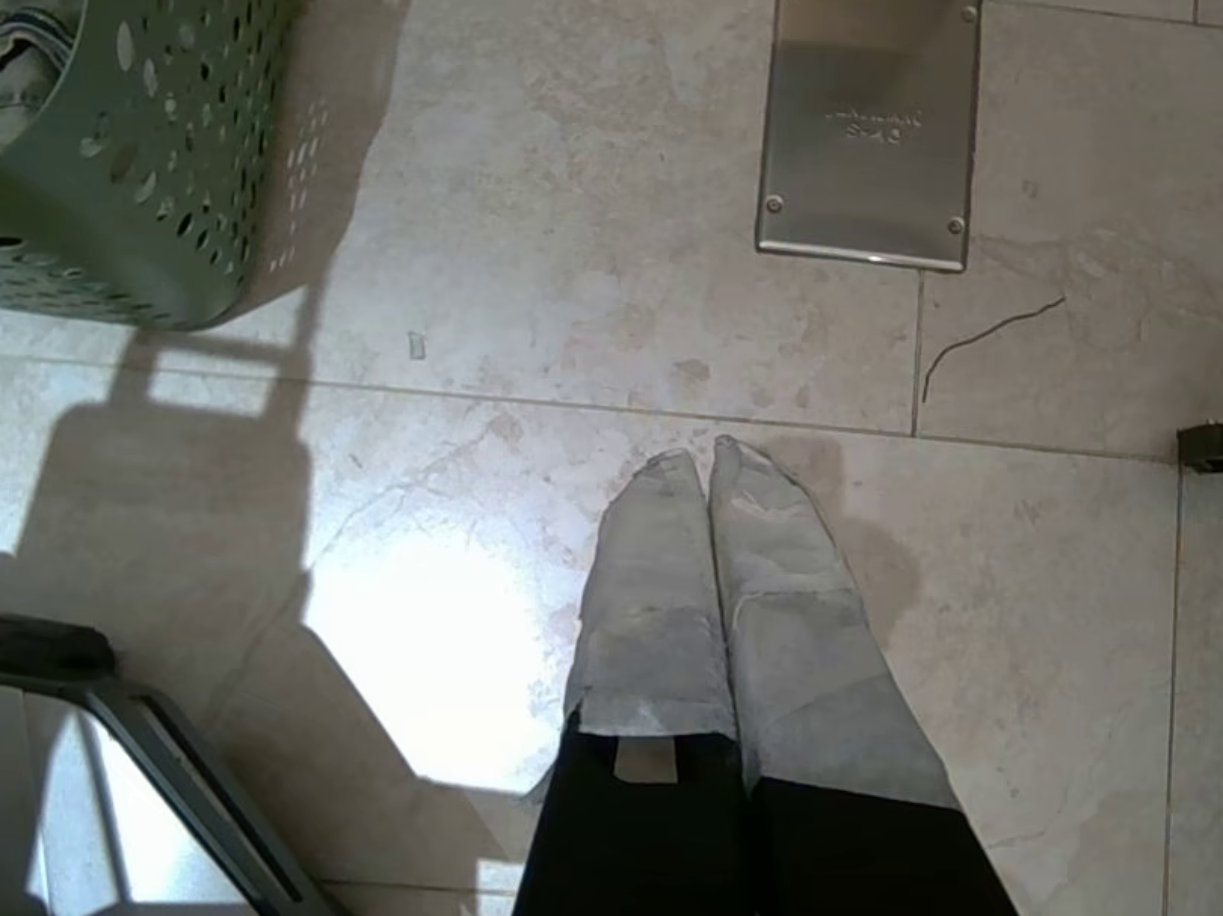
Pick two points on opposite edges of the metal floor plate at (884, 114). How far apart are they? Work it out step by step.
True size ≈ 15.9 cm
Edges: (767, 107), (974, 120)
Apparent size = √((974 − 767)² + (120 − 107)²) = 207 px
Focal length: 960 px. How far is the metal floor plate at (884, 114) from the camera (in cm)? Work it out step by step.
Depth = focal length × true size / apparent size = 960 × 15.9 / 207 = 73.7 cm
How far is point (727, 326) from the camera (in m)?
0.704
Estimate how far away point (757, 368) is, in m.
0.704
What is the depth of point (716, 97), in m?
0.710
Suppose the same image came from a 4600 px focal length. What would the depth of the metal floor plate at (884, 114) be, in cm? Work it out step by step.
Depth = focal length × true size / apparent size = 4600 × 15.9 / 207 = 353.3 cm
